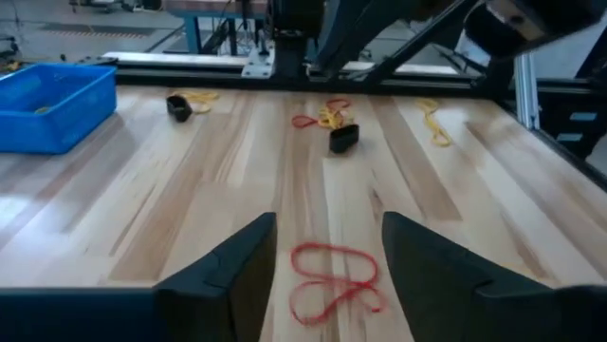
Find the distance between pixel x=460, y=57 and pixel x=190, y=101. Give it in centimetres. 367.2 cm or so.
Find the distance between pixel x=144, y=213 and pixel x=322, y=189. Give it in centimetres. 17.3 cm or so.
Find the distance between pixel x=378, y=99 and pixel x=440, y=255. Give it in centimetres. 47.9 cm or so.
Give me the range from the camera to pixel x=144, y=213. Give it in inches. It's roughly 11.2 in from the lens.
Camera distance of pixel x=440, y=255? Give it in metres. 0.072 m.
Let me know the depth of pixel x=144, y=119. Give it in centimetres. It's about 42.9 cm away.
